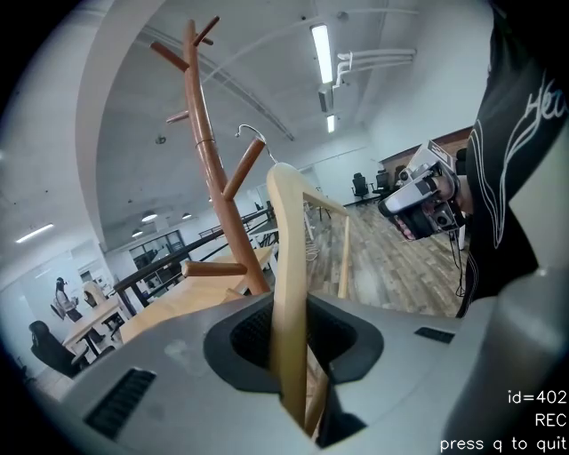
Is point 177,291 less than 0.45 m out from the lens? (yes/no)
No.
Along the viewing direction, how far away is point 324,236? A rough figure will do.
3.0 m.
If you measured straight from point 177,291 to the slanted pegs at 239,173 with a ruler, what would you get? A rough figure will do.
1.2 m.
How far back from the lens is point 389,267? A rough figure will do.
1.3 m.
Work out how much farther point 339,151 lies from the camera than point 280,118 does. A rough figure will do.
1.4 m.
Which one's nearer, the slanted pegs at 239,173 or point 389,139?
The slanted pegs at 239,173.
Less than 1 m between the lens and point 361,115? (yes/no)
No.
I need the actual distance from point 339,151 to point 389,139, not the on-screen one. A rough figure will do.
2.1 m.
